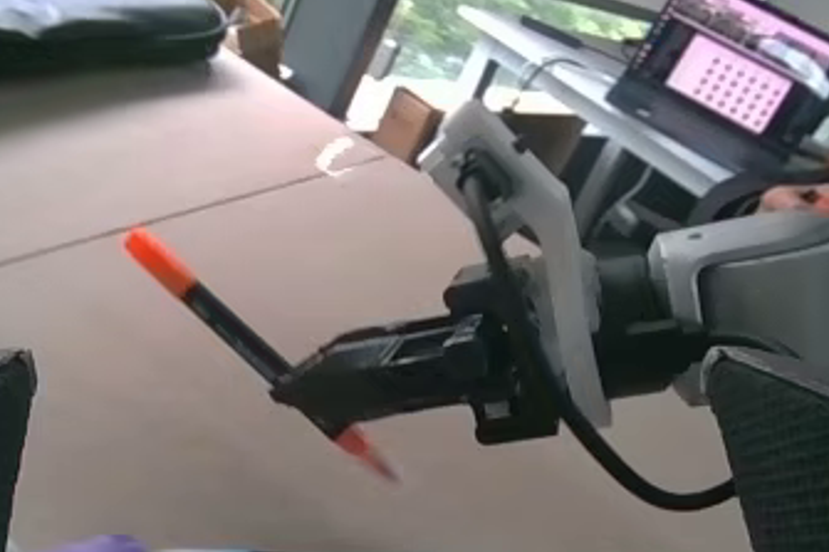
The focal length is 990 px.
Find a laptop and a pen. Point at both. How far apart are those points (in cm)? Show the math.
Laptop: pixel (733, 77), depth ≈ 158.5 cm
Pen: pixel (216, 310), depth ≈ 37.0 cm
Gap across the image ≈ 86.1 cm
Depth gap = 158.5 - 37.0 = 121.5 cm
Distance = √(gap across the image² + depth gap²) = √(86.1² + 121.5²) = 148.9 cm
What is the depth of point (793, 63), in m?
1.536
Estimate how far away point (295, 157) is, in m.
0.677
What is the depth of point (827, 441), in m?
0.080
